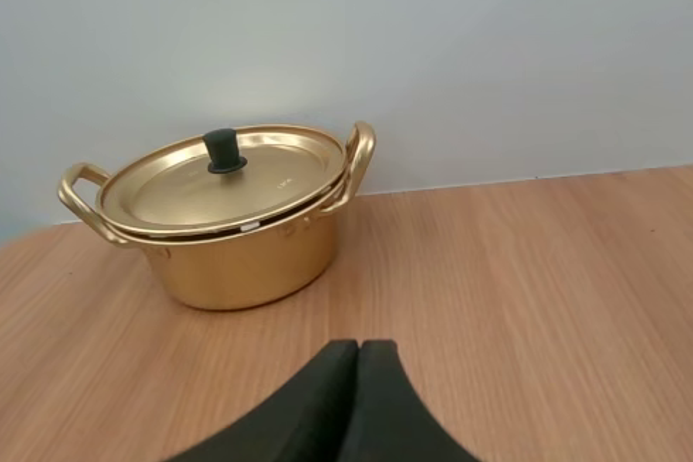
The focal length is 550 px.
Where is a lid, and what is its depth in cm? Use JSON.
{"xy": [228, 178], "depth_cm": 37.9}
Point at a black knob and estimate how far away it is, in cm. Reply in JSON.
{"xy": [221, 143], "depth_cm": 38.4}
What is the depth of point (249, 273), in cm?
35.5
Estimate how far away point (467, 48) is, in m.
0.448
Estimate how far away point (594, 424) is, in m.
0.268
